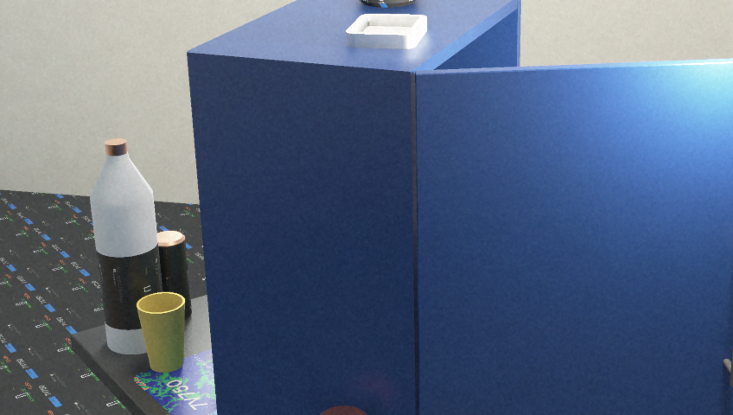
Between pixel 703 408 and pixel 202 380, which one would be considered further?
pixel 202 380

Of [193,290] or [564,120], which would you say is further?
[193,290]

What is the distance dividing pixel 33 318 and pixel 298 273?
256.6 centimetres

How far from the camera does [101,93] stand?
4451 mm

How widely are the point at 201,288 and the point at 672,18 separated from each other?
5.651ft

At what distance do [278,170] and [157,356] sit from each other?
0.534 m

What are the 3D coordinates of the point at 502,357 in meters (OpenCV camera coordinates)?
(0.144, 0.158, 1.274)

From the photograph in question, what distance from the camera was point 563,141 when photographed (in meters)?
1.187

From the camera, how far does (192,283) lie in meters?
3.877

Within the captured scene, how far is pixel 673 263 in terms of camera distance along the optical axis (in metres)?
1.242

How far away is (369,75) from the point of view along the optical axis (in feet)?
3.876

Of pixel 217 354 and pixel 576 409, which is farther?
pixel 217 354

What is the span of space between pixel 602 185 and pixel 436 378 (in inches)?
10.61

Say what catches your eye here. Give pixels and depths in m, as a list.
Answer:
- tray [386, 31]: 1.306 m
- bottle [124, 246]: 1.692 m

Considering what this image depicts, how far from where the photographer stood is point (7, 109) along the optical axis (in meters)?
4.579

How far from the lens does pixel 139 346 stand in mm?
1752

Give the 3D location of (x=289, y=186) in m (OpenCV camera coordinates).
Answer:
(-0.081, -0.022, 1.265)

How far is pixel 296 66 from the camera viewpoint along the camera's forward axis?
1210 mm
